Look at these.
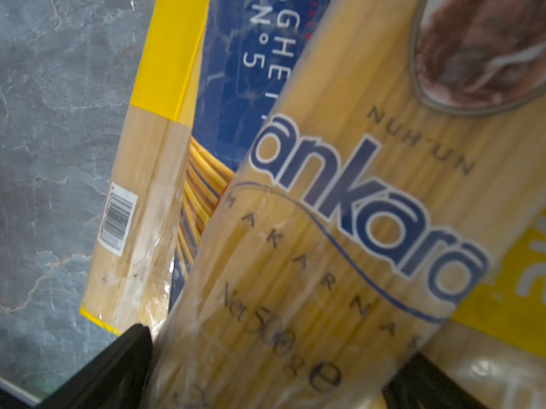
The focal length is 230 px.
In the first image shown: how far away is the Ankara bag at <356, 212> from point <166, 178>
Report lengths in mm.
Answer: 110mm
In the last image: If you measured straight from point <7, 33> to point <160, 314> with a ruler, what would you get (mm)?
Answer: 254mm
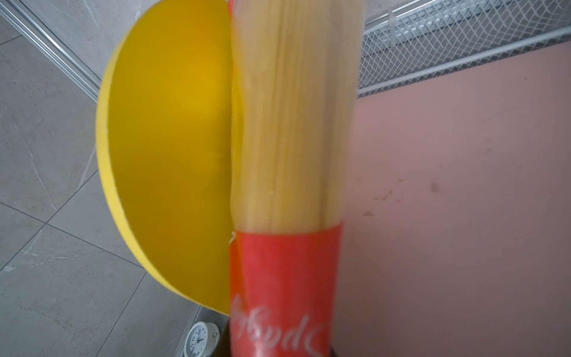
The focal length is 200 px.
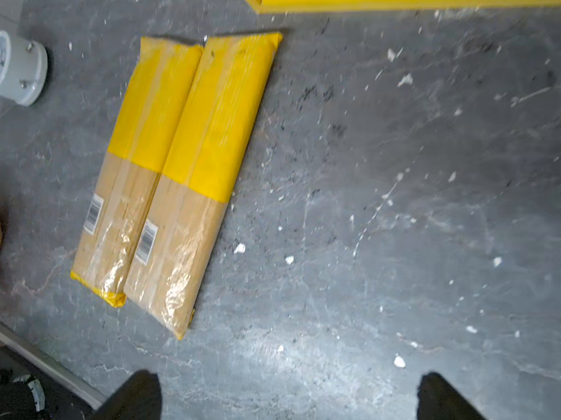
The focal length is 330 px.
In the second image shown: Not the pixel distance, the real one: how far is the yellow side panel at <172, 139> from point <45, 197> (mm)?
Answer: 548mm
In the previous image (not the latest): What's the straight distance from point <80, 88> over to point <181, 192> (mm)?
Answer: 610mm
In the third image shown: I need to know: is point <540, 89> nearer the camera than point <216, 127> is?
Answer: Yes
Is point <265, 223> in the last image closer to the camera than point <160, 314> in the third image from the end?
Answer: No
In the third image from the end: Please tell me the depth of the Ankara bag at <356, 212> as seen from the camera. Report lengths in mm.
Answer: 64mm
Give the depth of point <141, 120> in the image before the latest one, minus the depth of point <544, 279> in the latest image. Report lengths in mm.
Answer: -125mm
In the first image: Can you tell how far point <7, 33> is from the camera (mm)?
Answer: 181mm
